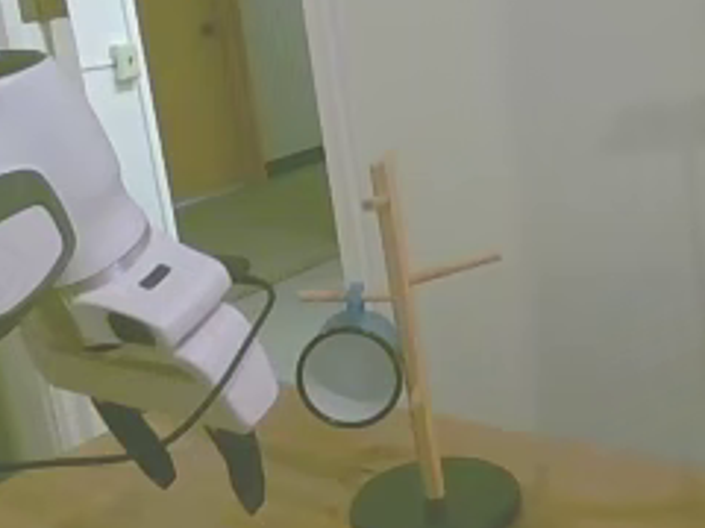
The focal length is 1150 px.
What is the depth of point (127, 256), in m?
0.689
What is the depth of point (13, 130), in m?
0.624
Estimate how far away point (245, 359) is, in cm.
70.2
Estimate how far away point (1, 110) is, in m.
0.620
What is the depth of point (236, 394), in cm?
69.6
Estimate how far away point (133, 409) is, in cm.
81.4
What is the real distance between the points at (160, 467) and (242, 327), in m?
0.194
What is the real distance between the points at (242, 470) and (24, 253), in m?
0.237
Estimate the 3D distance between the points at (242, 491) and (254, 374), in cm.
11.7
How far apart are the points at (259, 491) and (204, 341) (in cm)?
16.2
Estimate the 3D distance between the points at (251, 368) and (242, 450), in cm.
8.9
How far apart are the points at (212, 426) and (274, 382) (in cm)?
5.9
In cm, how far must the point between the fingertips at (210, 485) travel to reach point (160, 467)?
4.2
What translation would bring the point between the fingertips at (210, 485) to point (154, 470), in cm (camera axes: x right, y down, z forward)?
-4.2, -0.9, 0.7
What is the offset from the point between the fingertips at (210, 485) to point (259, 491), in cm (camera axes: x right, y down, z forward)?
4.0, -0.2, -2.9
